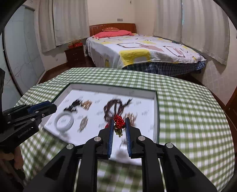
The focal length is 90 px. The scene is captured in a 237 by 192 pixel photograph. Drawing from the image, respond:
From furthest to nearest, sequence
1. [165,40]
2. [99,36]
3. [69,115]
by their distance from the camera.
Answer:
[99,36] > [165,40] > [69,115]

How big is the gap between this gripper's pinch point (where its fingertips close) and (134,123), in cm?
10.4

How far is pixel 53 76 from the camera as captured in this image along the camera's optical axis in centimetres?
165.8

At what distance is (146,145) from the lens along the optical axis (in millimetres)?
68

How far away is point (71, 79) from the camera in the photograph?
0.46m

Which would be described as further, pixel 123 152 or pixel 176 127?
pixel 176 127

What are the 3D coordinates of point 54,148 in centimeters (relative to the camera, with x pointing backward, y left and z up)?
(-16.6, 17.3, -13.3)

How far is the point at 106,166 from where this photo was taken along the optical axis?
0.15 m

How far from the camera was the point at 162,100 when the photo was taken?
0.929ft

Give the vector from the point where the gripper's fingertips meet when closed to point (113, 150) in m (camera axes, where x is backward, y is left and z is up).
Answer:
(-0.044, 0.014, -0.076)

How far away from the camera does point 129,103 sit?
0.28 metres

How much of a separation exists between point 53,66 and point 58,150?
2.68m

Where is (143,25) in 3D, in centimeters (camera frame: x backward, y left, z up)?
(-181.9, -64.7, 203.7)

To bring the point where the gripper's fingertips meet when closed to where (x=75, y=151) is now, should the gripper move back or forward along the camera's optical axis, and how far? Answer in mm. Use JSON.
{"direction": "back", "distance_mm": 65}

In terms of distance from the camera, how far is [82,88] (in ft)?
1.10

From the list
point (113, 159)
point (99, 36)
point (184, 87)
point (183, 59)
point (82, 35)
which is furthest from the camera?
point (82, 35)

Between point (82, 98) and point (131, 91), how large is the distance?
0.17 meters

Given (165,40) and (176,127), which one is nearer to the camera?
(176,127)

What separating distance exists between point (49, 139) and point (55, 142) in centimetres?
2.8

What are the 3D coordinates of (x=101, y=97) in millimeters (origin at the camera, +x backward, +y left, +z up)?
(-300, 60, 3)

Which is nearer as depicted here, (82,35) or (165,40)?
(165,40)

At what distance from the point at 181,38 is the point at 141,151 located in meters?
1.90

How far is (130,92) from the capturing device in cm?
29.0

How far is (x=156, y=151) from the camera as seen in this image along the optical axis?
6.0cm

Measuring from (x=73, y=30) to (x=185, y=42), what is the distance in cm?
243.6

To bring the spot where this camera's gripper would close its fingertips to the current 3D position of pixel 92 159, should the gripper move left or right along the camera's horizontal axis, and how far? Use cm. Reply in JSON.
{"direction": "left", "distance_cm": 2.1}
